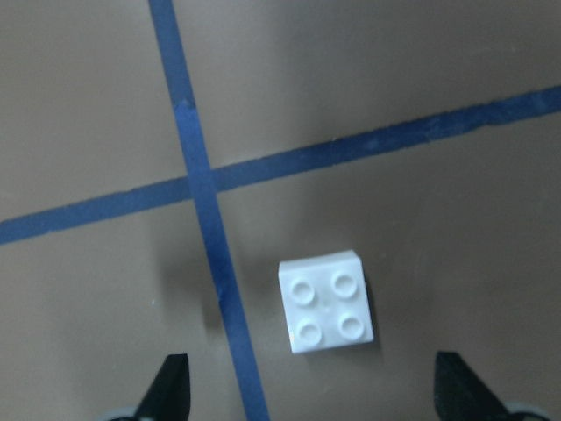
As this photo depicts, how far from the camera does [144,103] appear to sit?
0.174 m

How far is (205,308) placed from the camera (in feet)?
0.591

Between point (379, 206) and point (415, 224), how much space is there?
17 mm

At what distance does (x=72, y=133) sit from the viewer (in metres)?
0.177

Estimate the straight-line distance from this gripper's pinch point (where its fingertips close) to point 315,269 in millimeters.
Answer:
35

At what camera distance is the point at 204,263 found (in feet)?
0.584

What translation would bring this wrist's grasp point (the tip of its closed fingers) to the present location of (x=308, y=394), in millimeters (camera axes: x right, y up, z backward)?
(-1, -24, -21)

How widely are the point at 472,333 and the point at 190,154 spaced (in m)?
0.144

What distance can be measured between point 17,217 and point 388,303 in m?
0.168

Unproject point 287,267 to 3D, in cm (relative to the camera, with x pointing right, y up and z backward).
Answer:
(0.1, -2.4, -16.4)

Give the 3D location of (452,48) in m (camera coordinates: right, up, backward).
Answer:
(0.069, 0.066, -0.167)

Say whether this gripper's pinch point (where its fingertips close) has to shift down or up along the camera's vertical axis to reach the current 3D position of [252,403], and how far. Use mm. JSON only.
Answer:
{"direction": "down", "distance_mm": 29}

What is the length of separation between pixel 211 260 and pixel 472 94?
13.1 cm

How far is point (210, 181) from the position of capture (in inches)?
6.89

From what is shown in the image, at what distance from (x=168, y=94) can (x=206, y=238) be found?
64 mm

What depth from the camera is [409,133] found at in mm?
169

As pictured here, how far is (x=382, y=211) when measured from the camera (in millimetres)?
173

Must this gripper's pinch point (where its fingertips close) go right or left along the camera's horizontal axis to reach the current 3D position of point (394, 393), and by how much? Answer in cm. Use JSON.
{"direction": "right", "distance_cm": 3.7}

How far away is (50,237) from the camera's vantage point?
0.180 metres

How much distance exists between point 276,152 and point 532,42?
0.114 metres

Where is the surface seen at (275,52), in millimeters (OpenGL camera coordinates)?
(-4, 66, -170)

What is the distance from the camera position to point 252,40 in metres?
0.170
